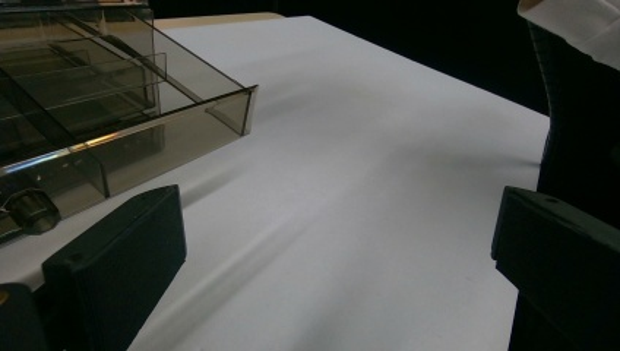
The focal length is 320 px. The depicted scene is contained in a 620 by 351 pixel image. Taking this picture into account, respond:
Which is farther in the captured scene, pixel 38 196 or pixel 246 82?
pixel 246 82

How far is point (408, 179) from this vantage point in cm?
29.8

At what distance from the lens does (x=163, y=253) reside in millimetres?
81

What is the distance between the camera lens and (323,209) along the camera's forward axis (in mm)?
243

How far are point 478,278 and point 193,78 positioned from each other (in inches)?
8.98

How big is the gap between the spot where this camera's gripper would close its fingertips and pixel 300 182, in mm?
149

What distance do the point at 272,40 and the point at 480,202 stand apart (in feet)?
1.27

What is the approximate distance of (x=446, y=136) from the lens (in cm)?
38.5

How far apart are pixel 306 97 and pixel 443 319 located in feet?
0.90

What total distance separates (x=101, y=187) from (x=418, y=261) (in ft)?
0.64

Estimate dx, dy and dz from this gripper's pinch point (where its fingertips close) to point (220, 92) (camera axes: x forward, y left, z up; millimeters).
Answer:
(52, 57, 51)

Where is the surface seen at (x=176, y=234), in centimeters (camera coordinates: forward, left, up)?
(8.7, 3.7, -1.6)

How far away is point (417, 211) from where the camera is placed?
26.5 centimetres

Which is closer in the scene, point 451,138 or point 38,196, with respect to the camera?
point 38,196

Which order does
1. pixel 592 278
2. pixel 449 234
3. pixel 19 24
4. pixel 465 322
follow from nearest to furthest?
pixel 592 278
pixel 19 24
pixel 465 322
pixel 449 234

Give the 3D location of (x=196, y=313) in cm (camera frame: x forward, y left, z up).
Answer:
(16.4, 5.9, -7.2)

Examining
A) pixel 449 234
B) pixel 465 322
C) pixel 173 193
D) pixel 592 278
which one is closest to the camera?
pixel 592 278

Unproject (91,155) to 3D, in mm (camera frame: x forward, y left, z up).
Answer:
(107, 74, 7)

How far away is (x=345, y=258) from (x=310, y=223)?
36mm

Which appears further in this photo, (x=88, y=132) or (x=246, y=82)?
(x=246, y=82)

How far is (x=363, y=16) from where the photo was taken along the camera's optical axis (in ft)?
4.06

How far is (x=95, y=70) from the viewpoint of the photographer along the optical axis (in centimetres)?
17.9

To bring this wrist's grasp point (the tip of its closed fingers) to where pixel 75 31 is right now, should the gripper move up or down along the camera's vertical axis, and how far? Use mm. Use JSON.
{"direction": "up", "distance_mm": 81}

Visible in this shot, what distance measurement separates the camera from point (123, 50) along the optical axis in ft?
0.61

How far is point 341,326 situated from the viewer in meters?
0.17

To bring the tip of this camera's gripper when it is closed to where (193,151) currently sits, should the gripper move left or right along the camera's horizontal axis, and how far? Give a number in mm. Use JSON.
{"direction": "left", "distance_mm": 64}

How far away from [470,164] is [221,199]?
26.8 centimetres
